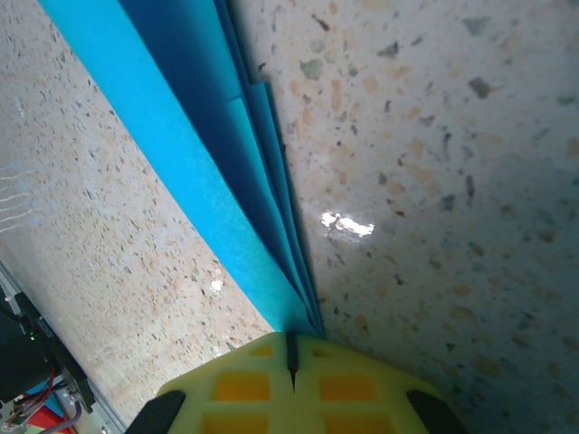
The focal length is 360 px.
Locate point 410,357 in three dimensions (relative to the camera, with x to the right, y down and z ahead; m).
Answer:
(0.024, 0.027, 0.070)

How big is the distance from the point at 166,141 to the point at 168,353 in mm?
119

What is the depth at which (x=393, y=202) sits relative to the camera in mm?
60

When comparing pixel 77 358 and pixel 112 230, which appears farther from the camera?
pixel 77 358

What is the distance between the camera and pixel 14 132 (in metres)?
0.207

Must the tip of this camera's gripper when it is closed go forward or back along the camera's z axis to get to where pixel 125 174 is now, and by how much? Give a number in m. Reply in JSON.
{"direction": "forward", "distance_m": 0.034}

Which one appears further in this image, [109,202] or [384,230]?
[109,202]

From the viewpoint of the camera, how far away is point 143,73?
80mm

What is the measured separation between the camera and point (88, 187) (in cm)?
15.8

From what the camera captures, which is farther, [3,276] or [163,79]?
[3,276]

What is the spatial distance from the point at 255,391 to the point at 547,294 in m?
0.053

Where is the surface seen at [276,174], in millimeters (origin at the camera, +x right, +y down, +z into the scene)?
(-3, -10, 74)

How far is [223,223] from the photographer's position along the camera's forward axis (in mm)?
88

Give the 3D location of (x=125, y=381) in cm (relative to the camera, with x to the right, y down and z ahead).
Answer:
(-12.2, 11.8, 25.8)

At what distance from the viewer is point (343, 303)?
0.077 meters

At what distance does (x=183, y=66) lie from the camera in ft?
0.239

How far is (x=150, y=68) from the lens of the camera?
0.078 m

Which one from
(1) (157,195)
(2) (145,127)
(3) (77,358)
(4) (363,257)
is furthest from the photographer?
(3) (77,358)

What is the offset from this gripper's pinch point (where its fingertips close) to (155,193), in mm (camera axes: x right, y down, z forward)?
(-46, -43, 24)

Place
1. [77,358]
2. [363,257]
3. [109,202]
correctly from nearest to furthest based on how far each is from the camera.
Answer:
[363,257], [109,202], [77,358]

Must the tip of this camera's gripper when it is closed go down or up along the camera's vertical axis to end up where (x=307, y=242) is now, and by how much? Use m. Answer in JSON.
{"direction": "up", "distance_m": 0.030}

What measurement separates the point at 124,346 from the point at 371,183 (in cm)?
21.6

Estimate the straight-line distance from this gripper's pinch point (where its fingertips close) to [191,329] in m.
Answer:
0.062

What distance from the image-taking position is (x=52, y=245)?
25.1cm

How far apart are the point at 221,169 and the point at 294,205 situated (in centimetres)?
1.8

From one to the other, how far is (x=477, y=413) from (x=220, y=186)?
0.069 m

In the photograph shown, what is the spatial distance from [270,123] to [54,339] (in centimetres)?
46.5
